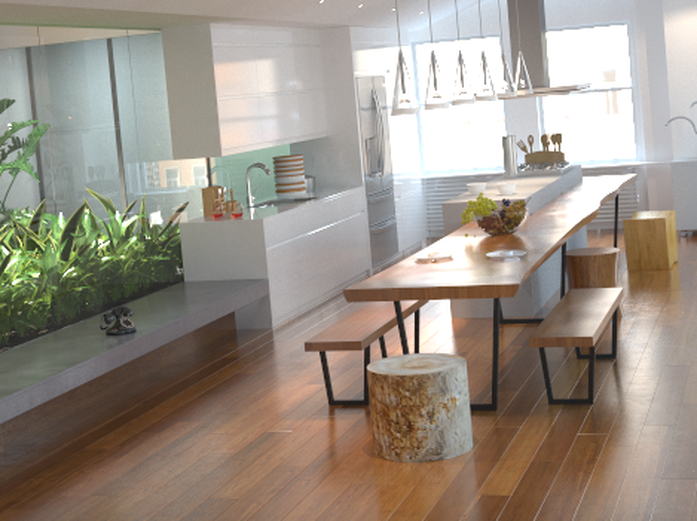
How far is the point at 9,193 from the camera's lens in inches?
301

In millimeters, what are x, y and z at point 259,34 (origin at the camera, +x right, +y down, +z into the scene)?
(-712, -1803, 10415)

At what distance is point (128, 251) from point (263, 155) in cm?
272

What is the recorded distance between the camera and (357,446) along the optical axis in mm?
6369

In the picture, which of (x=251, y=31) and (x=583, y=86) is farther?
(x=583, y=86)

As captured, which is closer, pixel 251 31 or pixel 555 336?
pixel 555 336

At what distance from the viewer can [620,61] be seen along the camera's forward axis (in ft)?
45.2

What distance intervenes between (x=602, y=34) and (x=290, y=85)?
427 cm

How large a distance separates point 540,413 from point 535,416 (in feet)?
0.19

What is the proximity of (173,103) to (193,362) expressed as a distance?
2.11m

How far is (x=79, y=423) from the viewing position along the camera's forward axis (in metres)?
7.27

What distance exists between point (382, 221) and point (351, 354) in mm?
4100

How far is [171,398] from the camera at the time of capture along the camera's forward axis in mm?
7696

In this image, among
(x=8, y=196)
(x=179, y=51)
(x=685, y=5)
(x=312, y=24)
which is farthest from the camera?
(x=685, y=5)

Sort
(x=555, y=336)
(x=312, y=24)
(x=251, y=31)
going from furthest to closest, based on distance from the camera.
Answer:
(x=312, y=24) → (x=251, y=31) → (x=555, y=336)

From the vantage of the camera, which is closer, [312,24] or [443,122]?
[312,24]

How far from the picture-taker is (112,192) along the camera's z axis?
29.0 feet

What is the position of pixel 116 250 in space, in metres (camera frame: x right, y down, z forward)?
(-1.57, -0.07, 8.89)

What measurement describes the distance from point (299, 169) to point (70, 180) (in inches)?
130

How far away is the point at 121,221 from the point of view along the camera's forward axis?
896 centimetres

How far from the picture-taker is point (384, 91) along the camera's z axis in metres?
12.7

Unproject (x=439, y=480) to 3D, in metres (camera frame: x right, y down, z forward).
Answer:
(0.39, 0.94, 5.73)

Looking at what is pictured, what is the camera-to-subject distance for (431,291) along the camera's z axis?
6470mm
